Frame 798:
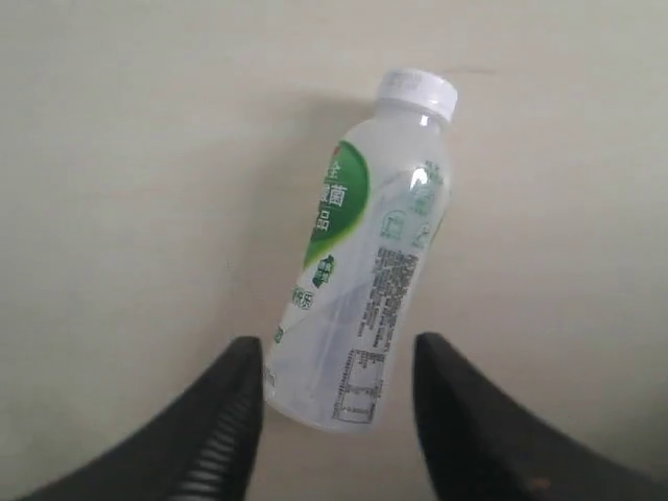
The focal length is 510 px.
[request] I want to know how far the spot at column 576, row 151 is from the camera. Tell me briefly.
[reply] The spot at column 576, row 151 sits about 302 mm away.
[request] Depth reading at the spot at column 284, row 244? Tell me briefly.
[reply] Around 316 mm.
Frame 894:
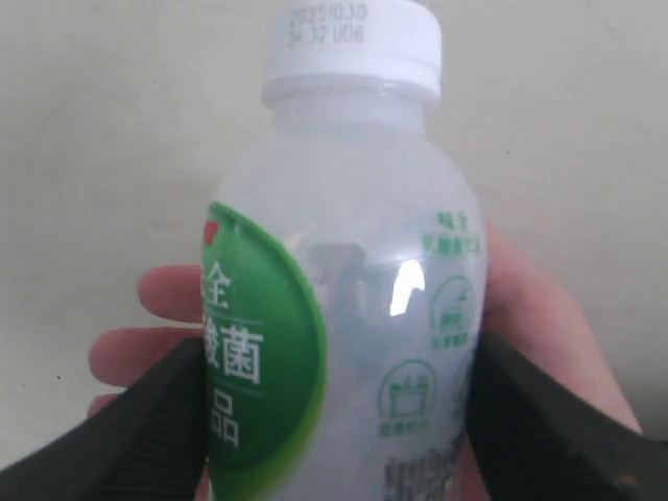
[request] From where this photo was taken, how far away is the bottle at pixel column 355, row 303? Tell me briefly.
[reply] Roughly 89 mm.
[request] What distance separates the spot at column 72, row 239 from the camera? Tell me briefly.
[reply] I'd say 262 mm.
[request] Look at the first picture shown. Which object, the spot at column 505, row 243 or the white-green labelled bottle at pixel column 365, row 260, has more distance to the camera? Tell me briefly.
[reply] It would be the spot at column 505, row 243.
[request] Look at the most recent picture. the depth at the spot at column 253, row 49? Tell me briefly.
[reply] 234 mm from the camera.
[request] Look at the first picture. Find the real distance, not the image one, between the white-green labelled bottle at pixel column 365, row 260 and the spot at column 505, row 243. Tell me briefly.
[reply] About 105 mm apart.
